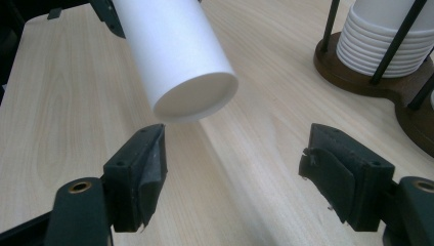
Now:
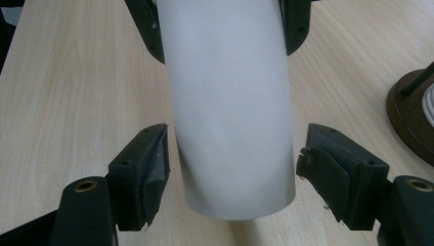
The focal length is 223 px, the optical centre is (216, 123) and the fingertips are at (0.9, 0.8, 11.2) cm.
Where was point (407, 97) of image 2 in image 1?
[326, 52]
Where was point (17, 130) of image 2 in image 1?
[18, 142]
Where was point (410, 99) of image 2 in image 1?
[328, 53]
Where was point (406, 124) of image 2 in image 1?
[331, 71]
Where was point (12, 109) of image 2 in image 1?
[12, 128]
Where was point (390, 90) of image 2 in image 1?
[315, 52]
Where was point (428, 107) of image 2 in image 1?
[340, 54]
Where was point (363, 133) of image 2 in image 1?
[300, 84]
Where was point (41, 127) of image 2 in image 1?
[38, 136]
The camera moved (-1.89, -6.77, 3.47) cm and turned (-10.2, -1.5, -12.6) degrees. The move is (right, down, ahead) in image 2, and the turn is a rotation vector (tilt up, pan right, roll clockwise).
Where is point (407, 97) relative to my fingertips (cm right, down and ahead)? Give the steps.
Match in image 1: (326, 52)
Lens distortion: small
Corrected for the turn = (326, 52) rotated by (10.2, 1.5, 12.6) degrees = (360, 34)
Disparity in y = 34 − 97 = -63 px
Pixels from centre = 34 − 123 = -89 px
Depth = (focal length × move down − pixels from centre × move ahead) ÷ disparity = (223 × (-6.77) − (-89) × 3.47) ÷ (-63) = (-1509.71 − (-308.83)) ÷ (-63) = -1200.88 ÷ (-63) = 19.1 cm
Right of the camera ≈ 16.6 cm
Down from the camera ≈ -2.3 cm
Offset = (right, down, depth) − fingertips = (16.6, -2.3, 19.1) − (0.9, 0.8, 11.2) = (15.7, -3.1, 7.9) cm
Would closing now pinch that exact spot? no
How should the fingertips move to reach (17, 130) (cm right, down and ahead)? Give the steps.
Match in image 1: (18, 142)
Lens distortion: small
Corrected for the turn = (18, 142) rotated by (10.2, 1.5, 12.6) degrees = (30, 60)
Disparity in y = 60 − 130 = -70 px
Pixels from centre = 60 − 123 = -63 px
Depth = (focal length × move down − pixels from centre × move ahead) ÷ disparity = (223 × (-6.77) − (-63) × 3.47) ÷ (-70) = (-1509.71 − (-218.61)) ÷ (-70) = -1291.1 ÷ (-70) = 18.4 cm
Right of the camera ≈ -16.6 cm
Down from the camera ≈ 0.6 cm
Offset = (right, down, depth) − fingertips = (-16.6, 0.6, 18.4) − (0.9, 0.8, 11.2) = (-17.5, -0.2, 7.2) cm
Would closing now pinch that exact spot? no
